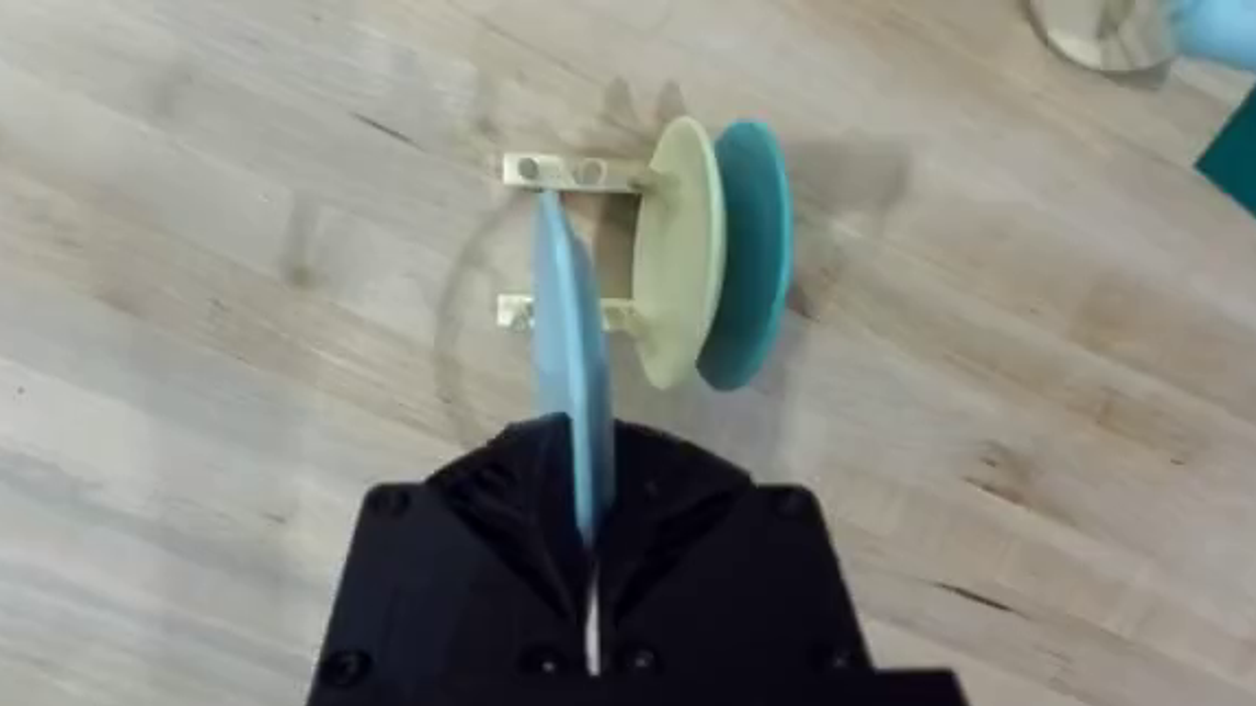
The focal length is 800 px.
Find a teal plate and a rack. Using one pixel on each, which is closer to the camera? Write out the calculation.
Teal plate: at (755, 220), depth ≈ 31.0 cm
Rack: at (575, 172), depth ≈ 38.0 cm
Comparison: 31.0 < 38.0
Answer: teal plate
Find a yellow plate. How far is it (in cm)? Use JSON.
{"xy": [678, 246], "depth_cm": 33.6}
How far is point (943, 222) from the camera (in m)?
0.409
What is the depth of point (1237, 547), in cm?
45.3
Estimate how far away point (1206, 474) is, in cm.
44.3
